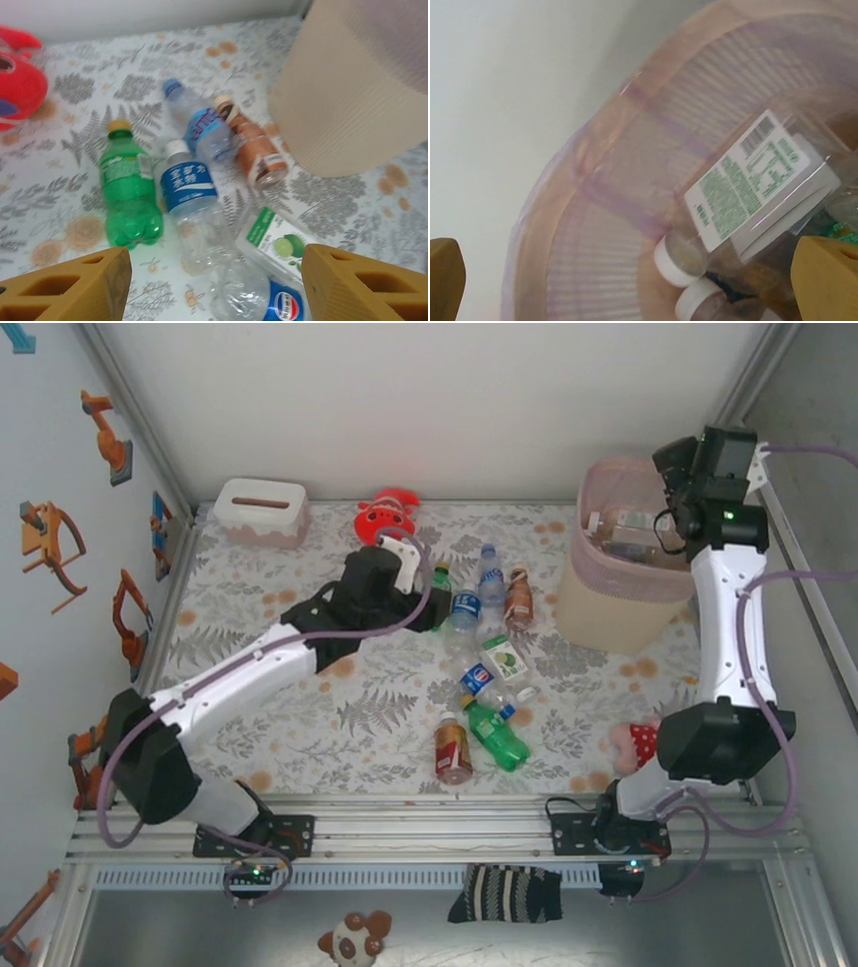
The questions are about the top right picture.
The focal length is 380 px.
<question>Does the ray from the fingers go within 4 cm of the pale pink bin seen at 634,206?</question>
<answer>no</answer>
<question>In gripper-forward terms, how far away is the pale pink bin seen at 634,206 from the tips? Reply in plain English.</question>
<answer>Approx. 15.0 cm.</answer>
